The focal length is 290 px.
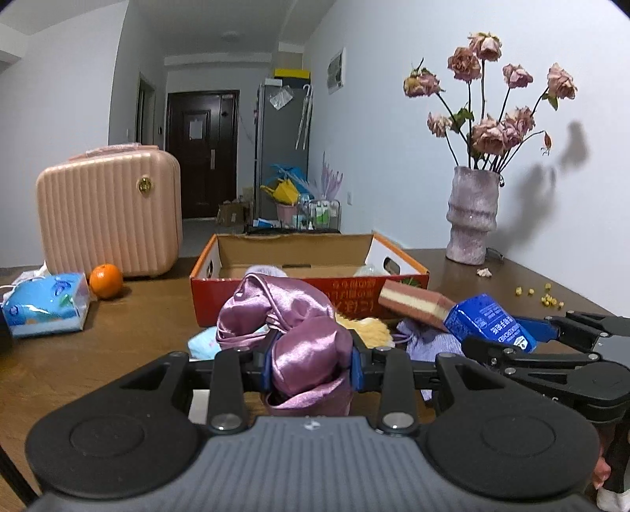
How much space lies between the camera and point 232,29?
8.956 feet

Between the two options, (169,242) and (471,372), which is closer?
(471,372)

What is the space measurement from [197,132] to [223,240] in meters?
4.43

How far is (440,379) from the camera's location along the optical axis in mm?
86

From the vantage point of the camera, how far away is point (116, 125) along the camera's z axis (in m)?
2.13

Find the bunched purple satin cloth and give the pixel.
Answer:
(291, 327)

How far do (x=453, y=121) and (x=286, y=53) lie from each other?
11.671ft

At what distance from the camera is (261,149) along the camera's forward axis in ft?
9.38

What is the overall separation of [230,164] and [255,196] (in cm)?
176.3

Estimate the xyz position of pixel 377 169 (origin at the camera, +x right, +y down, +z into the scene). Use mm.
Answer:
(365, -540, 1598)

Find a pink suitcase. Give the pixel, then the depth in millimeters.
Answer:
(110, 213), 429 millimeters

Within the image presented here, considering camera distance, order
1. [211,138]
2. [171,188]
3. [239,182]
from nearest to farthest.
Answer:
1. [171,188]
2. [211,138]
3. [239,182]

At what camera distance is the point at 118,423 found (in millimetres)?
49

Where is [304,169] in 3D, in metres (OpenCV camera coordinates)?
(-0.096, -1.014, 3.071)

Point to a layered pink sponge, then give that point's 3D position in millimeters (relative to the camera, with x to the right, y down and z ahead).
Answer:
[414, 303], at (112, 45, 312)

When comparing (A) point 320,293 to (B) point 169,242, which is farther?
(B) point 169,242

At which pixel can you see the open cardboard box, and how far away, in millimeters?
[311,252], 597 millimeters

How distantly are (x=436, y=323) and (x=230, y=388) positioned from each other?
265 mm

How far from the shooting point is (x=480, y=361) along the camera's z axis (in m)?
0.18

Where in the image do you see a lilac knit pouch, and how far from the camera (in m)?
(429, 343), 0.299 m

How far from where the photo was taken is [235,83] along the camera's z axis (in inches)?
155.88

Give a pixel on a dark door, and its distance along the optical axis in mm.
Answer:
[203,154], 4265 mm

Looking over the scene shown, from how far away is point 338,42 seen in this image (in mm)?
1963
